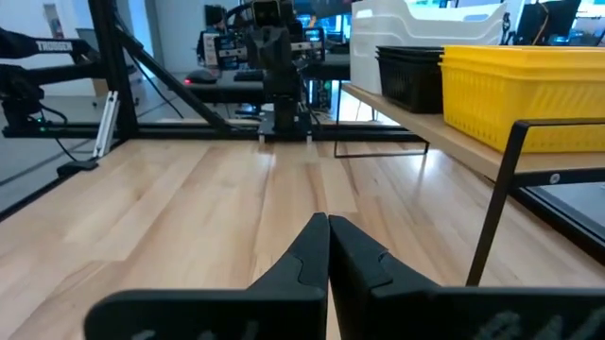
The spot at pixel column 583, row 129 has a depth from the camera of 21.4 centimetres.
Seen from the camera, the spot at pixel column 208, row 81 lies at a depth of 99.1 centimetres.
From the camera's viewpoint, the farther of the spot at pixel column 94, row 279 and the spot at pixel column 397, row 232 is the spot at pixel column 397, row 232.
For the spot at pixel column 107, row 121 versus the spot at pixel column 141, row 19, the deeper object is the spot at pixel column 141, row 19.
The scene depth at the spot at pixel column 160, row 142 is 67.7 centimetres.
The estimated distance from the spot at pixel column 94, row 279 to the spot at pixel column 107, row 121 is 42.3 centimetres.
Going straight from the spot at pixel column 583, row 129 to the spot at pixel column 397, row 232 covers 22.1 centimetres.
